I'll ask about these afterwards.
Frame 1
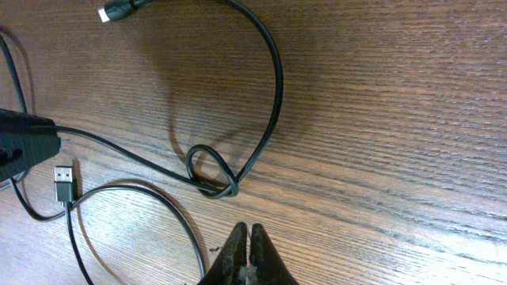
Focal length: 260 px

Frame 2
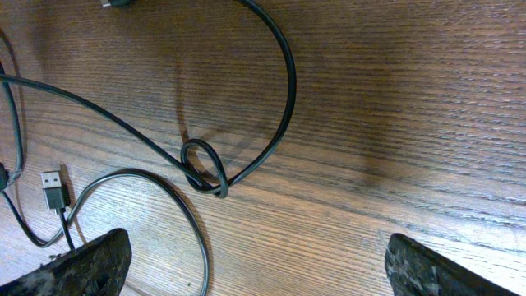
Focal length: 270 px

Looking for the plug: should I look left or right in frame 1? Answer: Left
